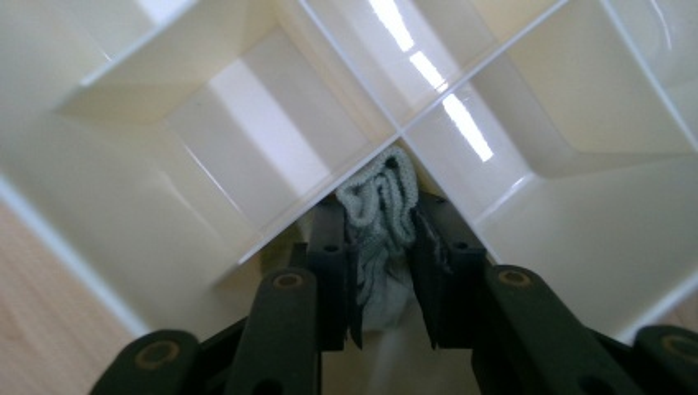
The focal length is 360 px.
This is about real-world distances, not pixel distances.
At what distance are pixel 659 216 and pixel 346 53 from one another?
110 mm

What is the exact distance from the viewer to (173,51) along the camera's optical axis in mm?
102

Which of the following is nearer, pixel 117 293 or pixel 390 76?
pixel 117 293

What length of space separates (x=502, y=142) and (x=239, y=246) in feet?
0.37

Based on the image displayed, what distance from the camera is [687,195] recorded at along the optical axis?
9.2 cm

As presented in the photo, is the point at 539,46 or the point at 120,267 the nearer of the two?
the point at 120,267

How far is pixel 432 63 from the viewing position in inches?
5.41

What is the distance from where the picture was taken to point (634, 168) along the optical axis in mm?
114

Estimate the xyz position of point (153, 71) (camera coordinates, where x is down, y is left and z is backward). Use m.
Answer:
(-0.037, 0.057, -0.103)

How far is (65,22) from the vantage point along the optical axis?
124 millimetres

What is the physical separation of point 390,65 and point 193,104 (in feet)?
0.25

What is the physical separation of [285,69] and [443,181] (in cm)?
7.4

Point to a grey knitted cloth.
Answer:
(379,204)

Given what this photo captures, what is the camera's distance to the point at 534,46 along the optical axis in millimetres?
125

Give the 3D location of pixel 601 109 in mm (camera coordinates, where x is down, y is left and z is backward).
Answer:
(-30, -85, -119)

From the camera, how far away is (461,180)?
14.3cm

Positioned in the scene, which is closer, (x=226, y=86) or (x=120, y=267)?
(x=120, y=267)

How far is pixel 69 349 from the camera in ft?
0.46
